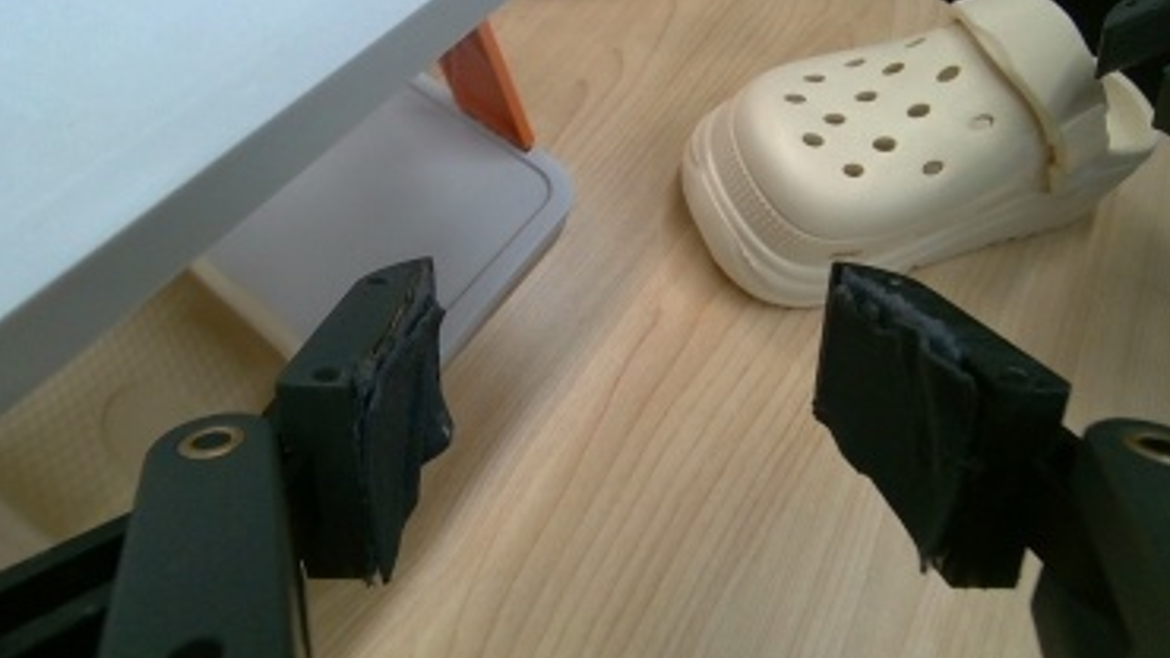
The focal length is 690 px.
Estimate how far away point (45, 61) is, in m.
0.083
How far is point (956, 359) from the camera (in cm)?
7.6
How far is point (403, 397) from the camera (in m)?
0.085
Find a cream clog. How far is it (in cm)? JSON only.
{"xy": [905, 124], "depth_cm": 27.0}
